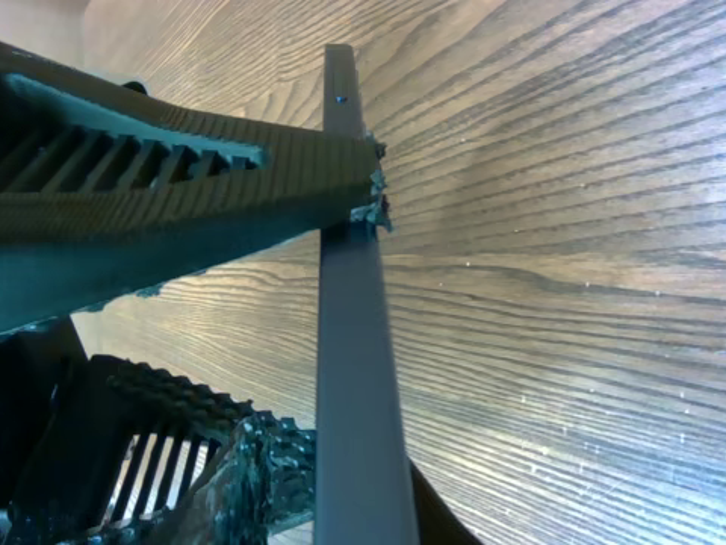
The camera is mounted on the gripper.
- What is the depth value of the spot at pixel <263, 223> in centimetres?
- The spot at pixel <263, 223> sits about 5.7 cm away.
- Camera-to-spot at pixel <117, 427> range in centimetres?
- The spot at pixel <117, 427> sits about 11.9 cm away.
- What's the distance from my viewpoint to the spot at pixel <530, 47> in centimetres?
- The depth is 21.0 cm.
- How far away from the viewer does the spot at pixel <74, 87> sit in centimetres?
- Depth: 7.3 cm.
- Is the spot at pixel <158, 429> more than 29 cm from where the picture was taken? Return a boolean.
- false
- the depth at the spot at pixel <595, 100> in centimetres?
- 19.4 cm, roughly.
- Where along the depth axis is the spot at pixel <139, 391>, counting from the camera in centimetres?
- Roughly 12.6 cm.
- Distance from the spot at pixel <530, 47> to the spot at pixel <74, 87> in centimetres?
- That's roughly 19.0 cm.
